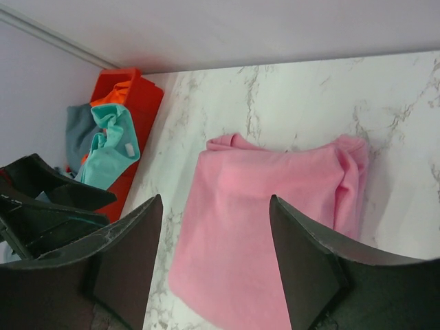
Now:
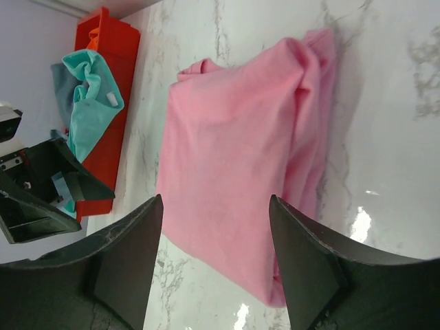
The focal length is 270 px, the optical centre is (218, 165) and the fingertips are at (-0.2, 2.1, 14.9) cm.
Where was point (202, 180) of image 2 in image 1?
[234, 251]
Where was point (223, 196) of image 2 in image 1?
[260, 272]
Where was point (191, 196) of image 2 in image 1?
[220, 265]
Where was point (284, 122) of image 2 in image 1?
[327, 214]
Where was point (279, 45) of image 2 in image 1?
[328, 150]
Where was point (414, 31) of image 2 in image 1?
[435, 157]
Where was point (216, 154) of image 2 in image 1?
[251, 228]
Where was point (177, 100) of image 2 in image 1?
[207, 167]
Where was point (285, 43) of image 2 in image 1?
[333, 150]
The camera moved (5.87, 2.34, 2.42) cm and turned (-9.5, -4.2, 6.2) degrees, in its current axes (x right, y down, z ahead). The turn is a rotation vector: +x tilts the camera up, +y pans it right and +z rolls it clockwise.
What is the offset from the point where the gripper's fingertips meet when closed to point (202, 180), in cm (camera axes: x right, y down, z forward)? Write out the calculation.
In image 1: (234, 251)
Lens distortion: small
Without the rotation = (234, 251) rotated by (9.5, 4.2, -6.2) degrees = (260, 201)
Disparity in x = 260 − 202 = 58 px
Pixels from centre = 260 − 218 = 42 px
Depth = (focal length × move right − pixels from centre × move ahead) / disparity = (270 × 5.87 − 42 × 2.42) / 58 = (1584.9 − 101.64) / 58 = 1483.26 / 58 = 25.6 cm
Right of the camera = (x − centre x) × depth / focal length = (202 − 218) × 25.6 / 270 = -1.5 cm
Down from the camera = (y − centre y) × depth / focal length = (180 − 165) × 25.6 / 270 = 1.4 cm
Offset = (right, down, depth) − fingertips = (-1.5, 1.4, 25.6) − (-0.2, 2.1, 14.9) = (-1.3, -0.7, 10.7) cm
Between the fingers? no
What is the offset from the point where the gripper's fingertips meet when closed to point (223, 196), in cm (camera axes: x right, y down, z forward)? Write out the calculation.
In image 1: (260, 272)
Lens distortion: small
Without the rotation = (260, 272) rotated by (9.5, 4.2, -6.2) degrees = (287, 218)
Disparity in x = 287 − 223 = 64 px
Pixels from centre = 287 − 218 = 69 px
Depth = (focal length × move right − pixels from centre × move ahead) / disparity = (270 × 5.87 − 69 × 2.42) / 64 = (1584.9 − 166.98) / 64 = 1417.92 / 64 = 22.2 cm
Right of the camera = (x − centre x) × depth / focal length = (223 − 218) × 22.2 / 270 = 0.4 cm
Down from the camera = (y − centre y) × depth / focal length = (196 − 165) × 22.2 / 270 = 2.5 cm
Offset = (right, down, depth) − fingertips = (0.4, 2.5, 22.2) − (-0.2, 2.1, 14.9) = (0.6, 0.4, 7.3) cm
Between the fingers? no
